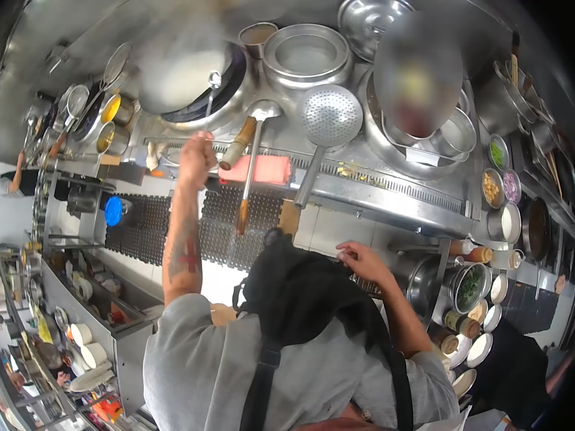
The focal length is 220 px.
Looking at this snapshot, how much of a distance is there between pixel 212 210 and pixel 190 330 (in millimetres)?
1413

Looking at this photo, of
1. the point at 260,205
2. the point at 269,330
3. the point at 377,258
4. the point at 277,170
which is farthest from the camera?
the point at 260,205

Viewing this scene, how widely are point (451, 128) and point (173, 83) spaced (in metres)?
1.179

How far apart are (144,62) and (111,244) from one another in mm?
1886

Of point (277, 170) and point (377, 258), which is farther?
point (277, 170)

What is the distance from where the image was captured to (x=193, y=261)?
1.344ft

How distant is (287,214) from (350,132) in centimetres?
84.6

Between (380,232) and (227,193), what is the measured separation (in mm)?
1122

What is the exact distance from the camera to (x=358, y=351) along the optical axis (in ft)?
0.824

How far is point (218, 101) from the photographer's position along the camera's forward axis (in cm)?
74.4

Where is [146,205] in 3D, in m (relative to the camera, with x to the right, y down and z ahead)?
(-1.269, -0.098, 1.698)

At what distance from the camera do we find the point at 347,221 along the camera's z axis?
4.804ft

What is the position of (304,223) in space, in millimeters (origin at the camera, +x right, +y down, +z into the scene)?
(115, 54, 1493)

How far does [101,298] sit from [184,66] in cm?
163.9

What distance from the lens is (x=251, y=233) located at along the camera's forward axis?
4.892ft

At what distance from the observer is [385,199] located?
70.2cm

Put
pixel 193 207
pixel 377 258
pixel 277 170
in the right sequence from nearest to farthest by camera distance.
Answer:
1. pixel 193 207
2. pixel 377 258
3. pixel 277 170

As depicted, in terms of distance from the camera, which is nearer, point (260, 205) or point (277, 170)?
point (277, 170)

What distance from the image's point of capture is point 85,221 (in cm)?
152.2

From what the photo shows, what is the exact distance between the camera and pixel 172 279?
0.380m

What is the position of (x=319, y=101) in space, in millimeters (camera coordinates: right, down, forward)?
(125, -416, 723)

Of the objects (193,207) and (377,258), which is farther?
(377,258)

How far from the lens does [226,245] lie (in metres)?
1.542
